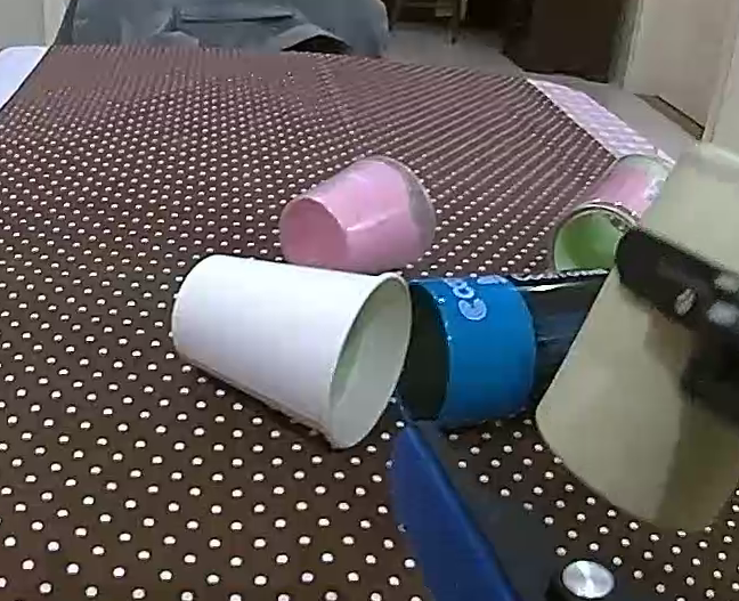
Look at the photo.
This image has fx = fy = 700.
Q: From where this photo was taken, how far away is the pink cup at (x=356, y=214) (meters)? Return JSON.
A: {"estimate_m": 0.367}
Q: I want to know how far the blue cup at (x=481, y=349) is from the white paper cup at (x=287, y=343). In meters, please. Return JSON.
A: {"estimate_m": 0.079}
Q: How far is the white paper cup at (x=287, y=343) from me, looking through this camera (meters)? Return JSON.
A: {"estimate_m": 0.267}
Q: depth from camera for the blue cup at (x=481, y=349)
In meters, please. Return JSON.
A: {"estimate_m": 0.283}
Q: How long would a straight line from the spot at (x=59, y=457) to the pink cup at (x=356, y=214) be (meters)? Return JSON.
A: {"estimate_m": 0.193}
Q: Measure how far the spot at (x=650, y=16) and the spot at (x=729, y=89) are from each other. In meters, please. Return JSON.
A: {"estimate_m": 0.928}
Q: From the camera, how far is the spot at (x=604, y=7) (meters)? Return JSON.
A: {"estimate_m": 3.810}
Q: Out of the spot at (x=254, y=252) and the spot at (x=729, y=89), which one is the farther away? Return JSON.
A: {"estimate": "spot at (x=729, y=89)"}
